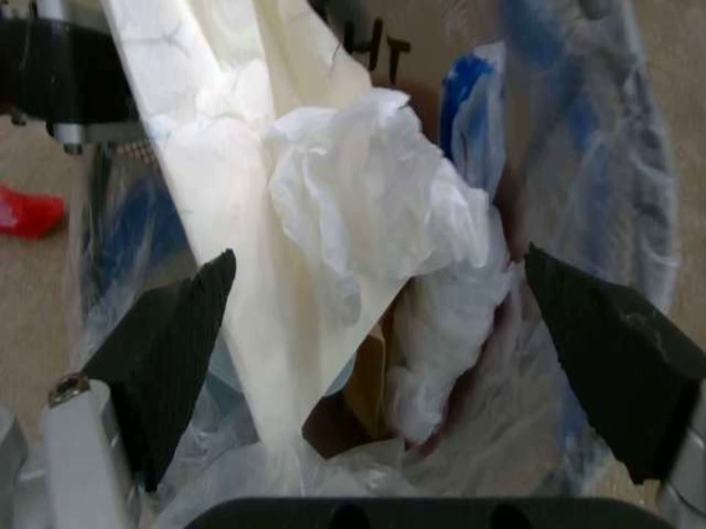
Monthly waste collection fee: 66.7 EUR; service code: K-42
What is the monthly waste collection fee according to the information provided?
The monthly waste collection fee is 66.7 EUR.

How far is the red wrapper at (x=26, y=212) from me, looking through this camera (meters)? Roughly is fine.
approx. 0.51 meters

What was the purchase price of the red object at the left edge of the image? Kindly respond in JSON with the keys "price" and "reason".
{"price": null, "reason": "The purchase price cannot be determined from the photograph."}

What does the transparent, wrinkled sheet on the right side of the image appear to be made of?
It appears to be made of thin plastic.

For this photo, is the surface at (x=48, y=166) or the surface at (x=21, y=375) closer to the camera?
the surface at (x=21, y=375)

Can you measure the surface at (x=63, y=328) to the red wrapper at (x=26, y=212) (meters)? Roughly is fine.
approx. 0.14 meters

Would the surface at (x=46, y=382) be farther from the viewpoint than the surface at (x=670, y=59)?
no

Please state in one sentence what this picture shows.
The picture shows a gripper with two dark fingers positioned above a collection of crumpled white and cream-coloured material surrounded by clear plastic.

